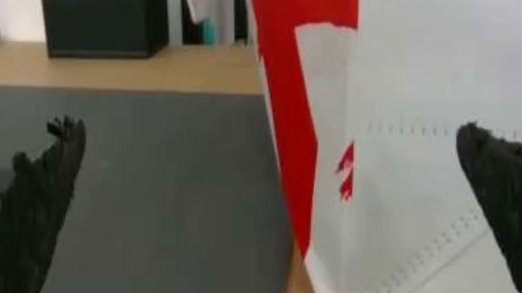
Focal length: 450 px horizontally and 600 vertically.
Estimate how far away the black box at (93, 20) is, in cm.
82.3
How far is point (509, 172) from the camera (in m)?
0.102
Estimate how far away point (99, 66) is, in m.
0.785
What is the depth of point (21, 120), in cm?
58.2
